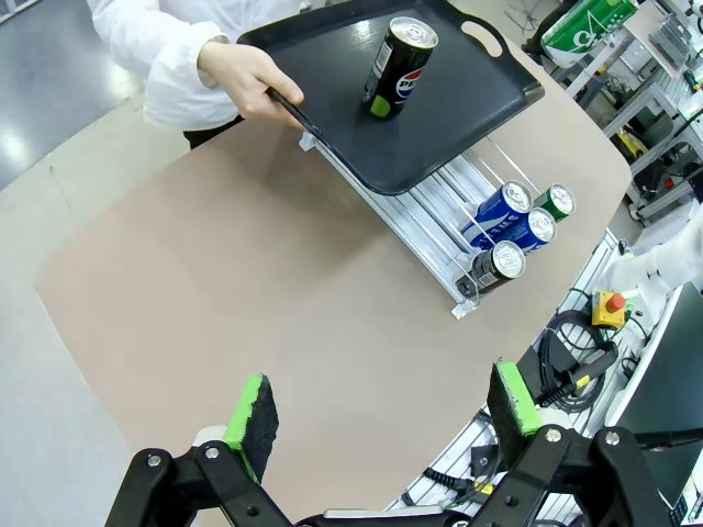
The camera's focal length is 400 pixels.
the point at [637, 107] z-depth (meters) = 1.666
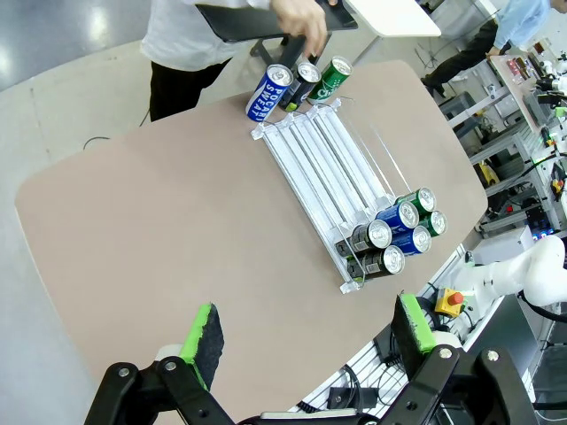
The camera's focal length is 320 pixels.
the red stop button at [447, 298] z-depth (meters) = 0.862
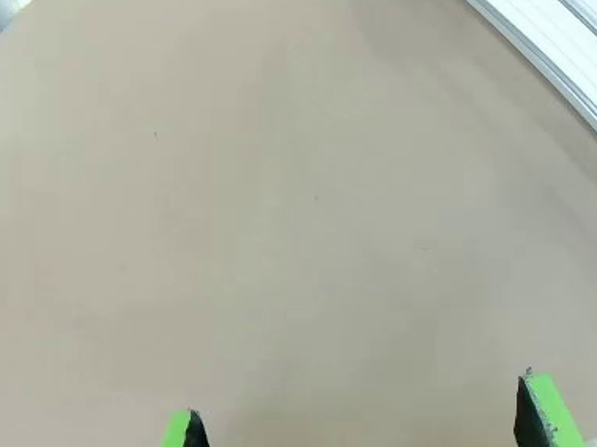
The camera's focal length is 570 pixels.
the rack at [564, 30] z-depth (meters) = 0.235
